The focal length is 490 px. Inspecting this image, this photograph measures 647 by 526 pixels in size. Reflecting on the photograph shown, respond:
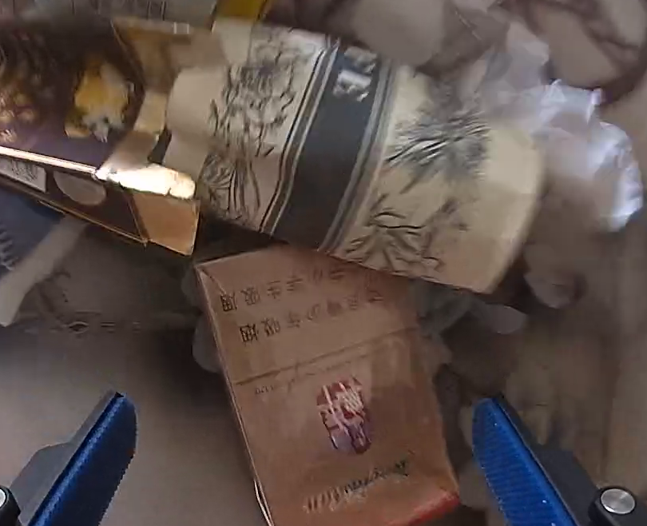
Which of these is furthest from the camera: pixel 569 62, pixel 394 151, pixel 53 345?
pixel 569 62

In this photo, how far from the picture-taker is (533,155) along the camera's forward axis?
0.104 metres

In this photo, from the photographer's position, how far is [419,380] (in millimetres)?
133

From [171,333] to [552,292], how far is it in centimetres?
14.5

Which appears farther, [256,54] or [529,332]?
[529,332]

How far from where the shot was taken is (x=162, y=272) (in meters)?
0.139

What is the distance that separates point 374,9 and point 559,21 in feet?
0.450

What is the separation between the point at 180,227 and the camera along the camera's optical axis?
11.4 cm

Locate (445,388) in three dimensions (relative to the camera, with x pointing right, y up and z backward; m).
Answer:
(0.042, -0.043, -0.162)

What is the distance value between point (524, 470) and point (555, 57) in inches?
8.32

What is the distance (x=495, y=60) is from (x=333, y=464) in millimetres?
138

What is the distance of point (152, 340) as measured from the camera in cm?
13.5

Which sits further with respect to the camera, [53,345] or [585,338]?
[585,338]

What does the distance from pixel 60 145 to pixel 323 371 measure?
90 mm

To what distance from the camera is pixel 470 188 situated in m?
0.100

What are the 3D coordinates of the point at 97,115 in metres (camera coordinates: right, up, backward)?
(-0.058, 0.038, -0.113)

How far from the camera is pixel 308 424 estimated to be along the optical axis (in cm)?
12.1

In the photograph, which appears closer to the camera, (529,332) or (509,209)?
(509,209)

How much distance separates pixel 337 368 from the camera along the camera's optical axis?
0.413ft

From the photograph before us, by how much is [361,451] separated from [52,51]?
0.475ft

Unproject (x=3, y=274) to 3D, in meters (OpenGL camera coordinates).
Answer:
(-0.095, -0.003, -0.124)

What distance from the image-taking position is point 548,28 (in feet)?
0.714

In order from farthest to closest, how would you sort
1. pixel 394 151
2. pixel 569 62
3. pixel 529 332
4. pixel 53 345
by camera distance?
1. pixel 569 62
2. pixel 529 332
3. pixel 53 345
4. pixel 394 151
